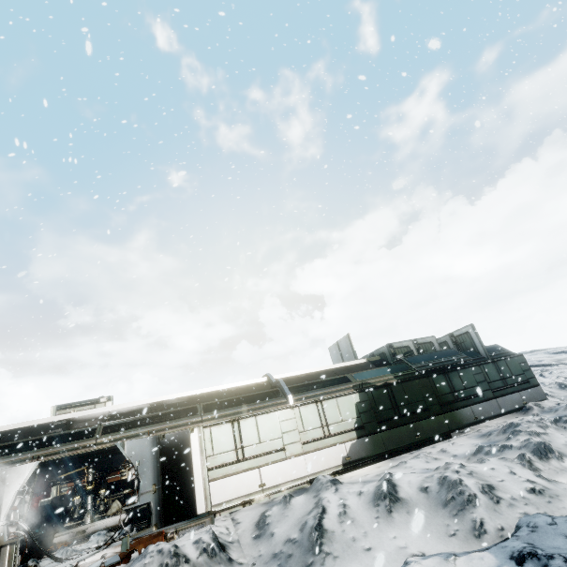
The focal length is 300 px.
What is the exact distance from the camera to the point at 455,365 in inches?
635

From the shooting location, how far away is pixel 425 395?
14220mm

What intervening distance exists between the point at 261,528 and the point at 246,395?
569cm

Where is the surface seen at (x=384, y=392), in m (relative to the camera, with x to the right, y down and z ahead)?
(4.69, 5.12, 13.73)

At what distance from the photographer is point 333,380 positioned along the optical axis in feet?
62.0

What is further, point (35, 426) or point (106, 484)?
point (106, 484)

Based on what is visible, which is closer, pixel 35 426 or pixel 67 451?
pixel 67 451

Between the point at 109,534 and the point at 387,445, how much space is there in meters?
10.6

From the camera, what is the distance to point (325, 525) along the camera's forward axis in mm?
7225

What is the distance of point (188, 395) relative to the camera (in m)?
14.0

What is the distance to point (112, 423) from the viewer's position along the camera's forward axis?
11292 mm

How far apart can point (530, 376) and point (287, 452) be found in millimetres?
14716

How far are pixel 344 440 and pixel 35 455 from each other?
36.1ft

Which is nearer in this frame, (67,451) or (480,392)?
(67,451)

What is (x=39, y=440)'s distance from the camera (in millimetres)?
13593

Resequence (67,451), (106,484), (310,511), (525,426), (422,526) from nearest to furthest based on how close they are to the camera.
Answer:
(422,526) → (310,511) → (67,451) → (525,426) → (106,484)

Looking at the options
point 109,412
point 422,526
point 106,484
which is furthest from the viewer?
point 106,484

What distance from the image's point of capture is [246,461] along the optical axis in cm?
1089

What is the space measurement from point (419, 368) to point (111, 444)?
1330 centimetres

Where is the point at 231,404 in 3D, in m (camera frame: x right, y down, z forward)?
(-2.96, 6.93, 16.75)

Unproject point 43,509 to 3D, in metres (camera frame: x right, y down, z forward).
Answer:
(-12.72, 12.08, 15.60)

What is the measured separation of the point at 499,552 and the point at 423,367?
9469 millimetres

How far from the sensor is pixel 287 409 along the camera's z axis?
12183 millimetres
